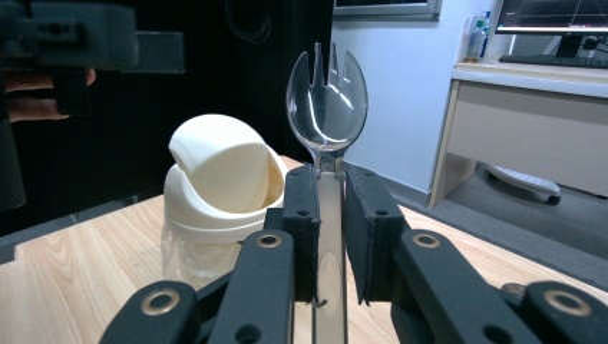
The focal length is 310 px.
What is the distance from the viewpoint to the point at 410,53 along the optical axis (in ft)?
4.830

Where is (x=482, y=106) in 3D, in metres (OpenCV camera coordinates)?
(0.778, -0.282, 1.346)

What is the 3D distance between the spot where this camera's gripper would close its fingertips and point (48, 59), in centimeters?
13.3

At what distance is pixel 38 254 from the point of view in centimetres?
44.9

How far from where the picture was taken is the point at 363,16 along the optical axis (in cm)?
158.4

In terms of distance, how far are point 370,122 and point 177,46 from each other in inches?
64.64

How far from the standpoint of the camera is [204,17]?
138.0 cm

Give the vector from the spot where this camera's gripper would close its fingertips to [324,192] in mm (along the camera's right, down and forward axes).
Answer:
(-2, 0, -12)

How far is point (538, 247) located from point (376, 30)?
124.9cm

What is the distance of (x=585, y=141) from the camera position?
113.2 cm

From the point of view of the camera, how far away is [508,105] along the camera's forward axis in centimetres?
127.3

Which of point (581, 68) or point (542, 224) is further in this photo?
point (542, 224)

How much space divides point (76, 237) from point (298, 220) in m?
0.549

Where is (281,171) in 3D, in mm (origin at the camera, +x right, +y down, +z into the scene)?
(-23, 0, 331)

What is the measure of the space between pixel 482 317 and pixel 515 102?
149.7 centimetres

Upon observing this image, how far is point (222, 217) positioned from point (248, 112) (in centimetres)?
150.9

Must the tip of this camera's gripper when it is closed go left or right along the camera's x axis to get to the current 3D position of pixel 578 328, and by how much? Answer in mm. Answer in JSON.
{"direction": "right", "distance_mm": 33}

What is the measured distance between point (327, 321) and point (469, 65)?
1524 millimetres

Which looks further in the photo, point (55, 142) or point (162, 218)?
point (55, 142)

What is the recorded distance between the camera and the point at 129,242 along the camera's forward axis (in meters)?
0.472

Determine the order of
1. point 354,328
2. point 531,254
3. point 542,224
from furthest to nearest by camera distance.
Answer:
point 542,224 → point 531,254 → point 354,328

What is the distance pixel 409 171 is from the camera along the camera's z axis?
66.15 inches

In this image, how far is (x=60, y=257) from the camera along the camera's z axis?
1.451 feet

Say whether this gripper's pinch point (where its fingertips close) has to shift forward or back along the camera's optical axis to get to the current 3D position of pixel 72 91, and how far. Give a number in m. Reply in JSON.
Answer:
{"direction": "forward", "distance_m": 0.081}

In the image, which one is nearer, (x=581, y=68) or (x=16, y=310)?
(x=16, y=310)

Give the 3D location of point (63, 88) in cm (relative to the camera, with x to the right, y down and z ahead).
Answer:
(-14.9, -5.2, 19.2)

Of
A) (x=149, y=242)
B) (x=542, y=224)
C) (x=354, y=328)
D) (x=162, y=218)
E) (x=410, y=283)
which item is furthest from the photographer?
(x=542, y=224)
